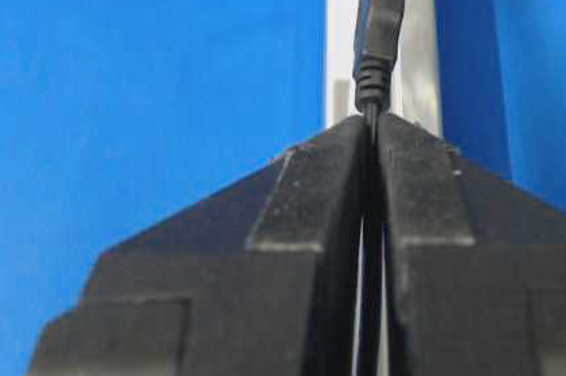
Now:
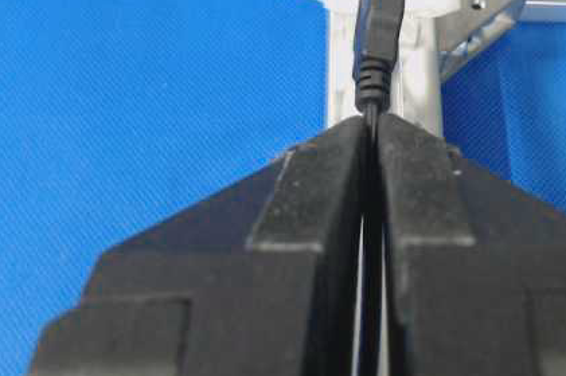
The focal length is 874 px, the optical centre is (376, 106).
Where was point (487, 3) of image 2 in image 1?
out of view
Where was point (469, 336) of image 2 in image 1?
on the gripper
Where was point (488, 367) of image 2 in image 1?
on the gripper
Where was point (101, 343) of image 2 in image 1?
on the gripper
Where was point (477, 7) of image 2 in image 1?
out of view
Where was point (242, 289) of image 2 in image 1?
on the gripper
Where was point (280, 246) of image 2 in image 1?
on the gripper
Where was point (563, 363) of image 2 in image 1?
on the gripper
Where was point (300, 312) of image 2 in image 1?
on the gripper
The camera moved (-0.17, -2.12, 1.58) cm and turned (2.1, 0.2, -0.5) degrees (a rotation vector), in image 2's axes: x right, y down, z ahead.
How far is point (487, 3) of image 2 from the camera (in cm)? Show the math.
Same point in image 1: out of view, so can't triangulate
Depth: about 24.0 cm
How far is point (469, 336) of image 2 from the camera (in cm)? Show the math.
Same point in image 1: it moves with the camera, so can't triangulate
Depth: about 7.2 cm
